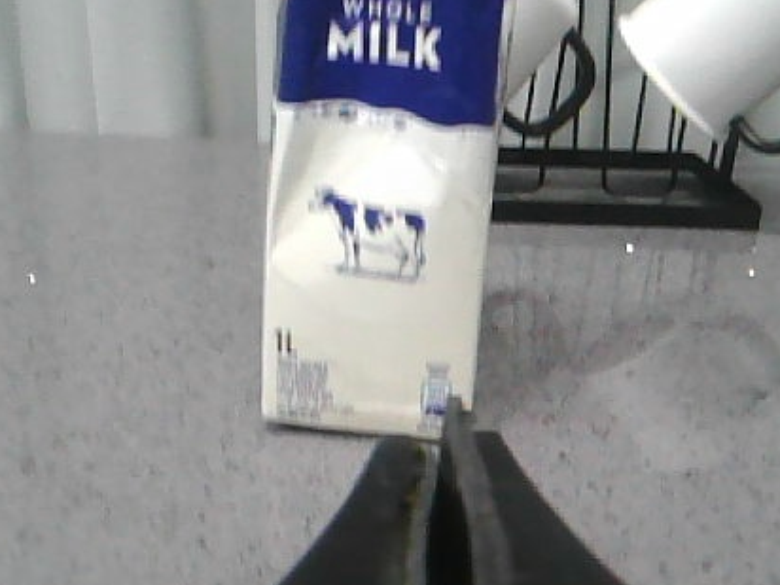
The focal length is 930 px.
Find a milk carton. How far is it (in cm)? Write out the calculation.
Location: (381, 175)
Endpoints: (270, 146), (497, 156)
Span in pixels = √((497 − 270)² + (156 − 146)²) = 227 px
Real span ≈ 7.2 cm
Depth = focal length × real span / span in pixels = 930 × 7.2 / 227 = 29.5 cm
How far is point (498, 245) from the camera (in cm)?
52.9
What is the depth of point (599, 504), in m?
0.301
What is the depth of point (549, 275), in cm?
48.7
